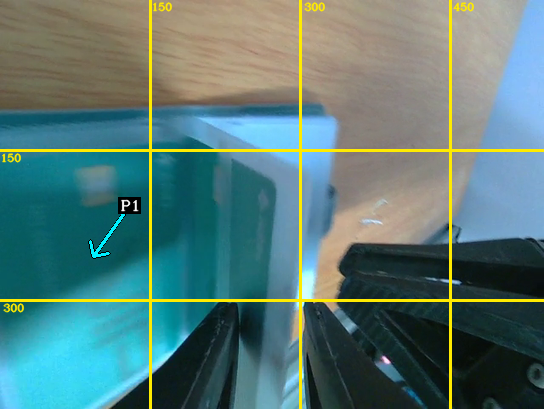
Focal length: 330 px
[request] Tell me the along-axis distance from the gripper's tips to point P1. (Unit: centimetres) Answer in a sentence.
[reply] Counting only the direction the gripper points, point P1 is ahead of the jaw tips by 0.6cm.
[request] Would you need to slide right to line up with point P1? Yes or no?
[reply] No.
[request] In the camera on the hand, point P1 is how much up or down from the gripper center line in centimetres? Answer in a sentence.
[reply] Aligning the fingers with point P1, as seen in the wrist camera, takes a vertical move of 1.7cm up.
